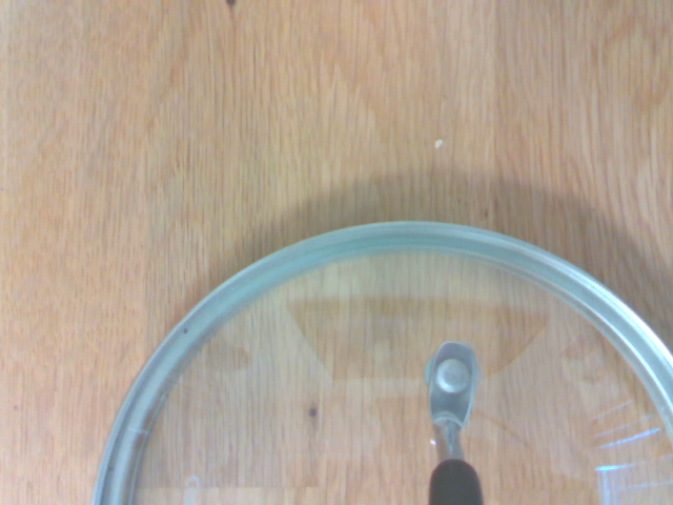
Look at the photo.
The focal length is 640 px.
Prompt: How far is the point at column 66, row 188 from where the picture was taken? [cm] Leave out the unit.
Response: 19

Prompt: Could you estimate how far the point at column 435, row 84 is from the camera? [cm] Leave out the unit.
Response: 19

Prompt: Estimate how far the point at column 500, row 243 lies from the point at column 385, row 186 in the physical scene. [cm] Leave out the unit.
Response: 4

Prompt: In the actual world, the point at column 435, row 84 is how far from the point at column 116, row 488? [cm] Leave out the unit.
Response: 15

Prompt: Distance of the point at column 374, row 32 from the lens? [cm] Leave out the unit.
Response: 19

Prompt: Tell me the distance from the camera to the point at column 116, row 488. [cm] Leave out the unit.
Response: 18

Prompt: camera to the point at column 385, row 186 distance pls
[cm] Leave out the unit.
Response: 19

